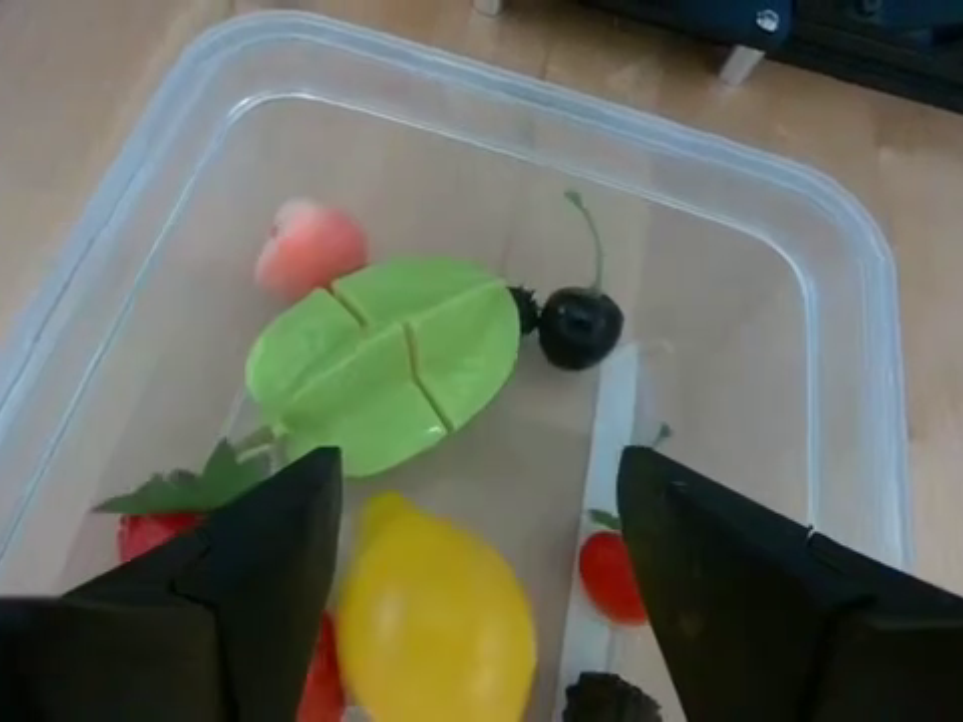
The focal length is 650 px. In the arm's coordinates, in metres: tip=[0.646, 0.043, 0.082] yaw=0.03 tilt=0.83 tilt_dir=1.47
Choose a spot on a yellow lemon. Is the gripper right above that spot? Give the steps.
Yellow lemon: pixel (430, 614)
Going straight down, the gripper lands at: (447, 534)
Gap right in the picture ≈ -0.005 m
Gap up in the picture ≈ -0.018 m
Picture right, in the arm's axes = (cos(yaw), sin(yaw)) = (cos(0.03), sin(0.03)) = (1.000, 0.030)
Picture up, in the arm's axes = (-sin(yaw), cos(yaw)) = (-0.030, 1.000)
Move = gap right × picture right + gap up × picture up = -0.005 × (1.000, 0.030) + (-0.018) × (-0.030, 1.000) = (-0.004, -0.018) m
Goal = tip + move = (0.646, 0.043) + (-0.004, -0.018) = (0.642, 0.025) m
Length of the move = √((-0.004)² + (-0.018)²) = 0.018 m
Lined up (within 0.02 m)? 0.018 < 0.02, so yes
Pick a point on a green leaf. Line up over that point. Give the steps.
Green leaf: pixel (378, 362)
Going straight down, the gripper lands at: (447, 534)
Gap right in the picture ≈ -0.017 m
Gap up in the picture ≈ 0.035 m
Picture right, in the arm's axes = (cos(yaw), sin(yaw)) = (cos(0.03), sin(0.03)) = (1.000, 0.030)
Picture up, in the arm's axes = (-sin(yaw), cos(yaw)) = (-0.030, 1.000)
Move = gap right × picture right + gap up × picture up = -0.017 × (1.000, 0.030) + 0.035 × (-0.030, 1.000) = (-0.018, 0.034) m
Goal = tip + move = (0.646, 0.043) + (-0.018, 0.034) = (0.628, 0.077) m
Length of the move = √((-0.018)² + 0.034²) = 0.038 m
Lined up already (within 0.02 m)? 0.038 ≥ 0.02, so no
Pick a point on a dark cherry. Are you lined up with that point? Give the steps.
Dark cherry: pixel (582, 327)
Going straight down, the gripper lands at: (447, 534)
Gap right in the picture ≈ 0.041 m
Gap up in the picture ≈ 0.060 m
Picture right, in the arm's axes = (cos(yaw), sin(yaw)) = (cos(0.03), sin(0.03)) = (1.000, 0.030)
Picture up, in the arm's axes = (-sin(yaw), cos(yaw)) = (-0.030, 1.000)
Move = gap right × picture right + gap up × picture up = 0.041 × (1.000, 0.030) + 0.060 × (-0.030, 1.000) = (0.039, 0.061) m
Goal = tip + move = (0.646, 0.043) + (0.039, 0.061) = (0.685, 0.104) m
Length of the move = √(0.039² + 0.061²) = 0.072 m
Lined up (within 0.02 m)? 0.072 ≥ 0.02, so no
